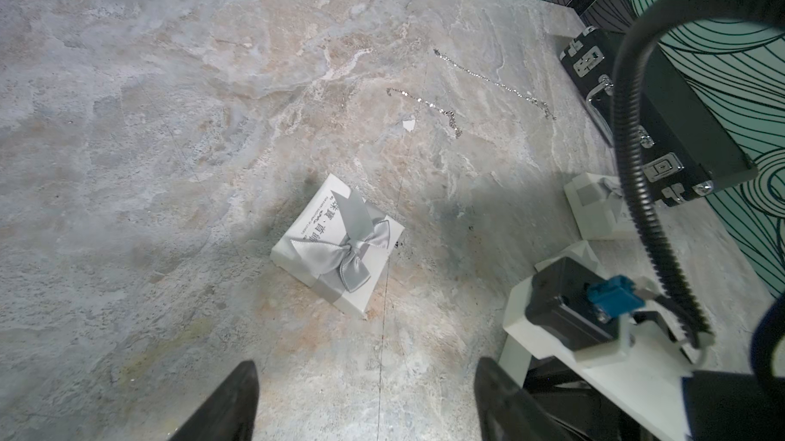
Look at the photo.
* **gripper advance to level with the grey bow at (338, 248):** 0.11 meters
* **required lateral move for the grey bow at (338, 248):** left
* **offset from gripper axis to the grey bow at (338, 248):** left: 0.02 meters; down: 0.03 meters
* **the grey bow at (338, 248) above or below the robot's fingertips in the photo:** above
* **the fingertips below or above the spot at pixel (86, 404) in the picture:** above
